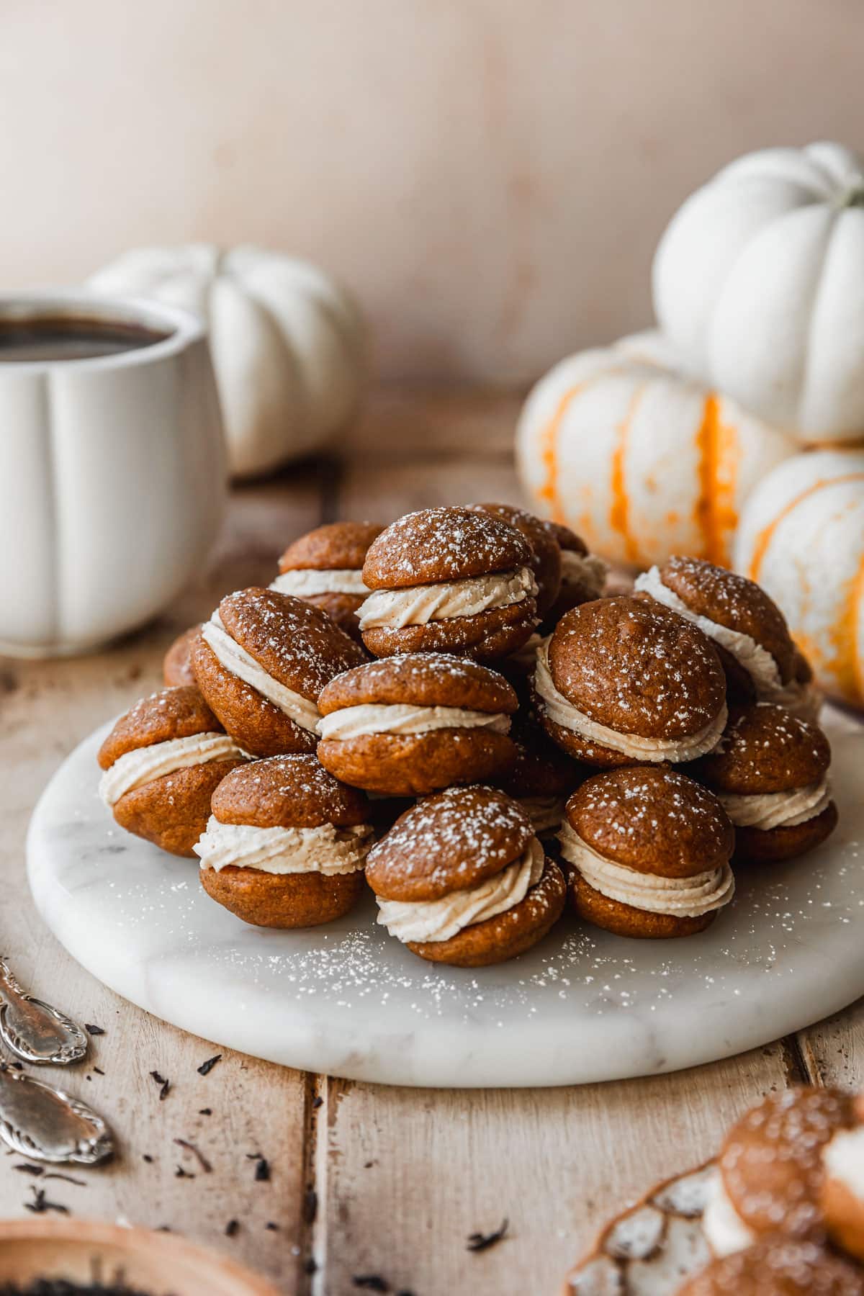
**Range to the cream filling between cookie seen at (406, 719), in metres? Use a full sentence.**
Seen from the camera, the cream filling between cookie seen at (406, 719) lies at a depth of 0.496 metres.

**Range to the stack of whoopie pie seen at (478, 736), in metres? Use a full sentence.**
Seen from the camera, the stack of whoopie pie seen at (478, 736) lies at a depth of 0.502 metres.

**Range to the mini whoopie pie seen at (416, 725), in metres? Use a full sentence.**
Seen from the camera, the mini whoopie pie seen at (416, 725) lies at a depth of 0.497 metres.

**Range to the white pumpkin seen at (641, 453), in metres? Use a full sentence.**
Seen from the camera, the white pumpkin seen at (641, 453) lies at a depth of 0.786 metres.

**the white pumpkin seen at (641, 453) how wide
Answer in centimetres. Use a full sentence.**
Width-wise, the white pumpkin seen at (641, 453) comes in at 8.7 centimetres.

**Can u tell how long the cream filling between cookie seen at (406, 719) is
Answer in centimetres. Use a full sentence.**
From one end to the other, the cream filling between cookie seen at (406, 719) is roughly 4.8 centimetres.

